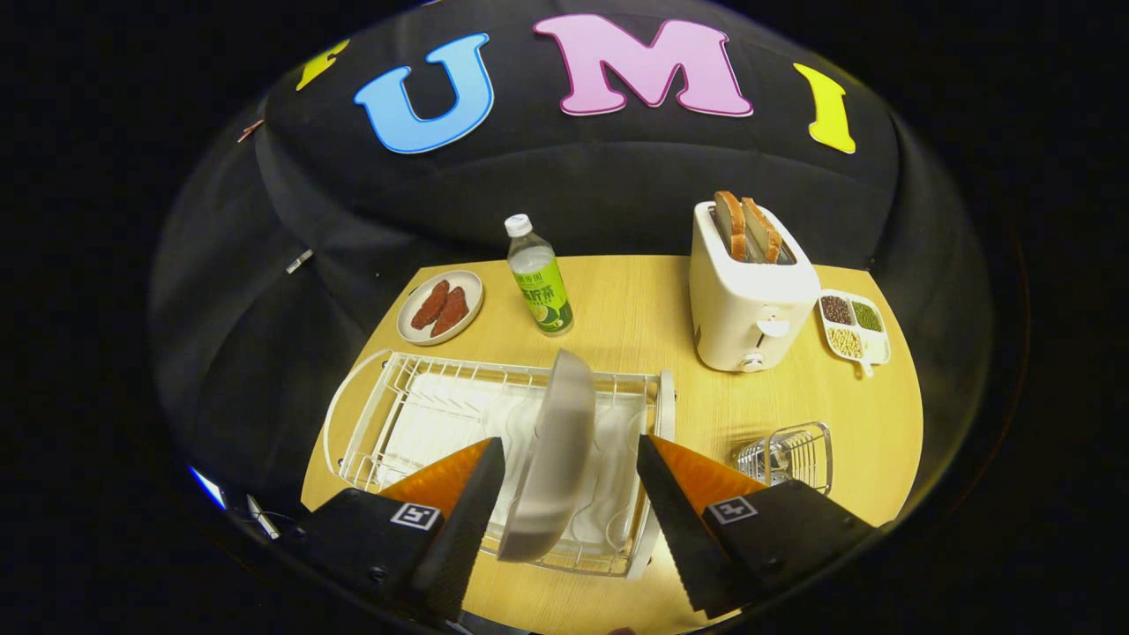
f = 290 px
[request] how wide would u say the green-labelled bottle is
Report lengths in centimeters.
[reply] Approximately 5.7 centimetres.
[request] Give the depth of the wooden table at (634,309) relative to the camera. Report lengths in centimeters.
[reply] It's roughly 45.5 centimetres from the lens.
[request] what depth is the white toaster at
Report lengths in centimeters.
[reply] Around 23.2 centimetres.
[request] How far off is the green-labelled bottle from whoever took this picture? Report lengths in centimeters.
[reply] It's about 34.9 centimetres away.
